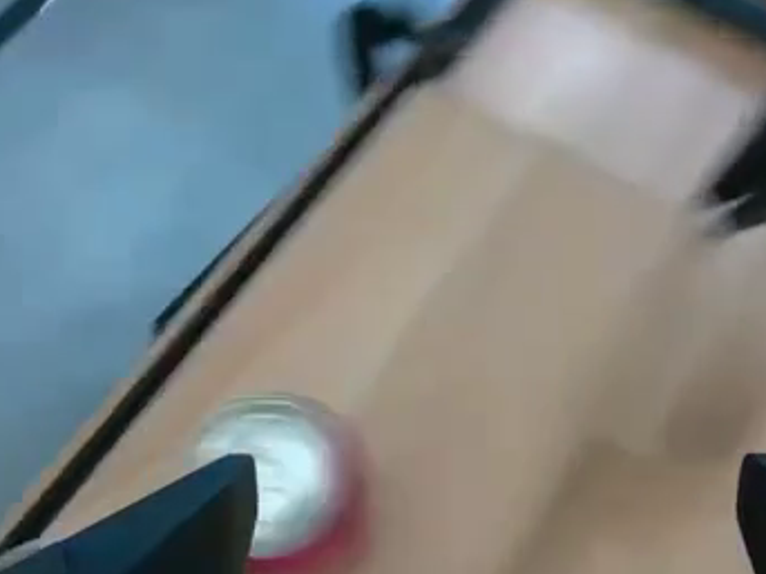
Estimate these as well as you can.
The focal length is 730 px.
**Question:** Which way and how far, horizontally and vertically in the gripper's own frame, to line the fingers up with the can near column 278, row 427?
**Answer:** left: 6.0 cm, down: 5.2 cm

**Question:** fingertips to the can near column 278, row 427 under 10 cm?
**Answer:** no

